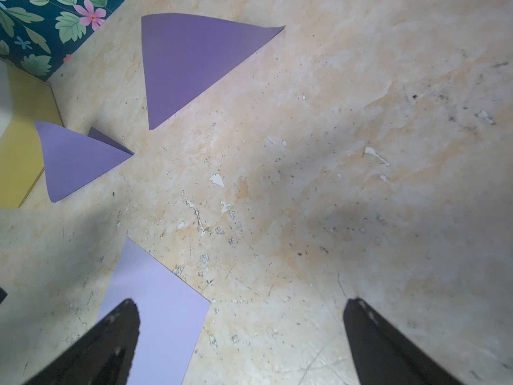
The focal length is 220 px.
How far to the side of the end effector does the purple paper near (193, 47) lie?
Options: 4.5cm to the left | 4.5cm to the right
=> 4.5cm to the left
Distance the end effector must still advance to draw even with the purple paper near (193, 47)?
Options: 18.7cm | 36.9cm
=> 18.7cm
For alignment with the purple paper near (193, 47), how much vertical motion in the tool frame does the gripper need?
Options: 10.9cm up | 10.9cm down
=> 10.9cm up
